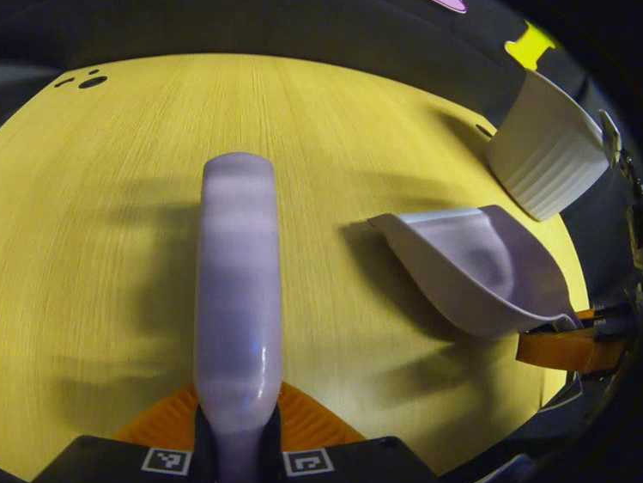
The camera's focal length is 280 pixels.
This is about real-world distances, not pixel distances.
- distance from point <82, 168> to point <411, 197>?
- about 32.7 cm
- Give a pixel on the table, and its distance along the optical axis in centimeters.
- <46, 244>, 13.2 cm
